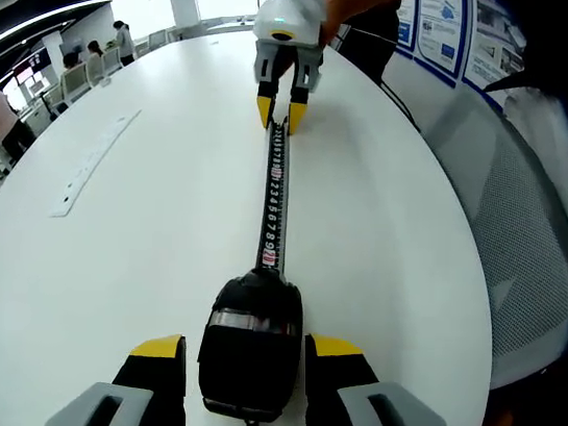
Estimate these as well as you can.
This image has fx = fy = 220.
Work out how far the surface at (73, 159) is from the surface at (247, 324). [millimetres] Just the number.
474
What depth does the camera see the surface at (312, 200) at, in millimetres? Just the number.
229
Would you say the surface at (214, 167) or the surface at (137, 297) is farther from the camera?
surface at (214, 167)
